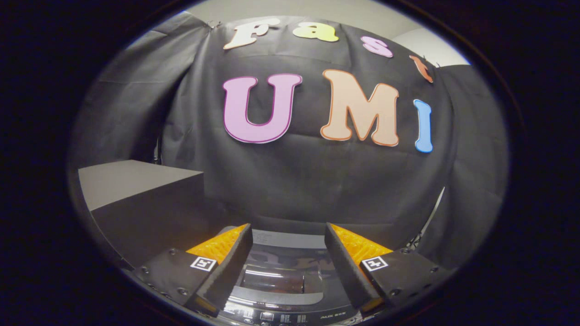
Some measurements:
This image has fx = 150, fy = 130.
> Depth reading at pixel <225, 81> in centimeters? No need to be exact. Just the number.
48
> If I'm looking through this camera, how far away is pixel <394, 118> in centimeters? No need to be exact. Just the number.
44
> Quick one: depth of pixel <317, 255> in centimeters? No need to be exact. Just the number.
31
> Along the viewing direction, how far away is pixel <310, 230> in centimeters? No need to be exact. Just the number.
54
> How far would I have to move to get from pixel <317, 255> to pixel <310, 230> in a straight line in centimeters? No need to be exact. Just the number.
24
